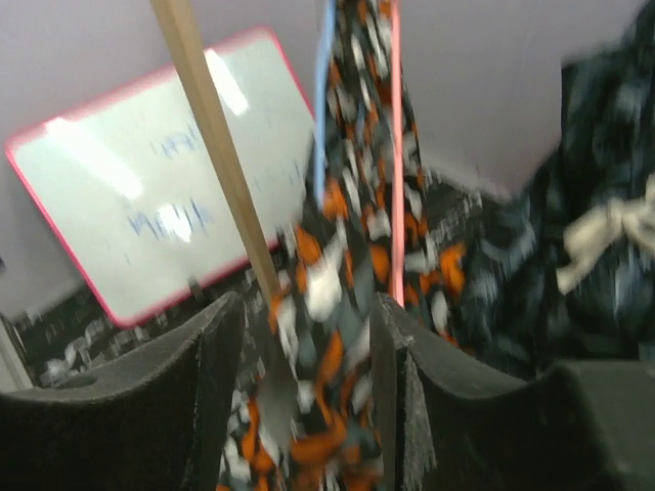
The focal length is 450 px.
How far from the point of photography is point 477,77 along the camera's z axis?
2.222ft

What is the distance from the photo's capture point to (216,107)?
0.34 meters

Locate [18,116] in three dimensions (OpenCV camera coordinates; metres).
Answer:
(-0.417, -0.175, 0.595)

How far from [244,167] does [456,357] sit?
633 mm

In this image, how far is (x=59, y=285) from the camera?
0.75 m

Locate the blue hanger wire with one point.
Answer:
(320,123)

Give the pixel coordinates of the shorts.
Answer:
(345, 257)

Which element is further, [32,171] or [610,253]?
[32,171]

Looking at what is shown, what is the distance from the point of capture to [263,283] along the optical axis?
500 mm

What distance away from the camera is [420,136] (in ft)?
2.77

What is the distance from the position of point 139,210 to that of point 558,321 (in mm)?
555

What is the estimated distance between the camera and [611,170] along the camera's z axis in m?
0.37

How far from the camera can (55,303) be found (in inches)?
28.62

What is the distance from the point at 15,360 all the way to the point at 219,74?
1.734 ft

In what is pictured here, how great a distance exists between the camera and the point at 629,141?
14.01 inches

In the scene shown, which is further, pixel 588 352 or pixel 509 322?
pixel 509 322

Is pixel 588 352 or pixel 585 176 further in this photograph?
pixel 585 176

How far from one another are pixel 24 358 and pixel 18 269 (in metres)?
0.14

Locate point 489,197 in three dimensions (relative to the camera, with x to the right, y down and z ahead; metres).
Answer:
(0.281, -0.082, 0.767)
